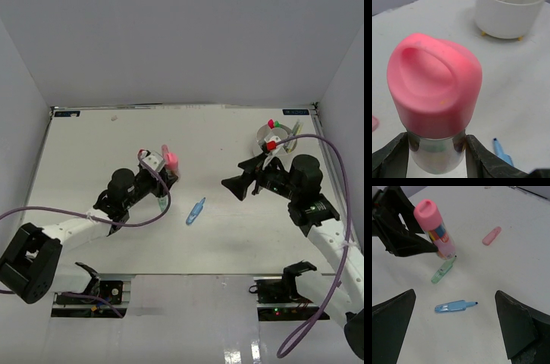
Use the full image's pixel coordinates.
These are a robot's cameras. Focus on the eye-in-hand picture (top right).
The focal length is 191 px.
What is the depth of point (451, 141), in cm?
10.7
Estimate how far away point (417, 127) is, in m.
0.09
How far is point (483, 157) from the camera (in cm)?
9.6
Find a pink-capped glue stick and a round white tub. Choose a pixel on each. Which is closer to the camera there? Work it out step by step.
Pink-capped glue stick: at (434, 99), depth ≈ 7.3 cm
Round white tub: at (508, 16), depth ≈ 39.0 cm
Depths: 7.3 < 39.0
Closer to the camera: pink-capped glue stick
